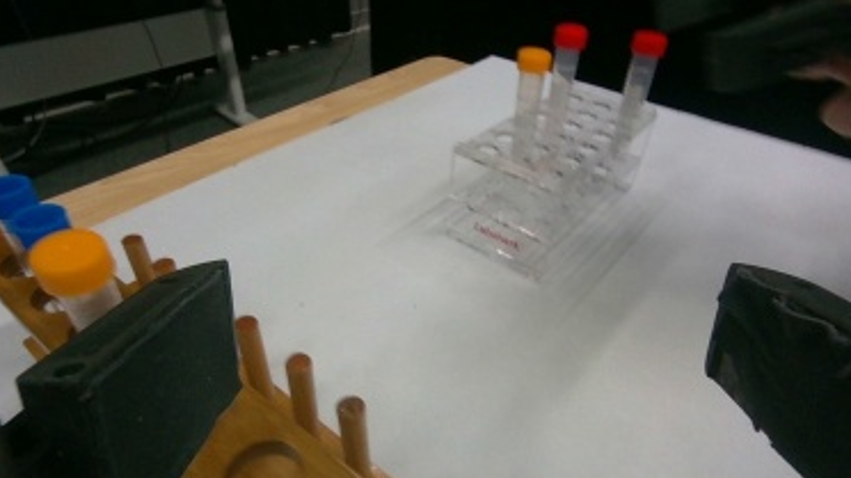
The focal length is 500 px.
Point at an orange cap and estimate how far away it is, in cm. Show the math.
Location: (69, 257)
Edges: (58, 231), (85, 294)
Apparent size = √((85 - 58)² + (294 - 231)²) = 69 px
Actual size ≈ 2.2 cm
Distance from the camera = focal length · actual size / apparent size = 500 · 2.2 / 69 = 15.9 cm
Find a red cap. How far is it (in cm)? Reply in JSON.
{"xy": [573, 30], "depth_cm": 34.7}
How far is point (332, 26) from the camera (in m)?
2.47
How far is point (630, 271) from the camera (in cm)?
34.6
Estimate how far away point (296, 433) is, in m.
0.15
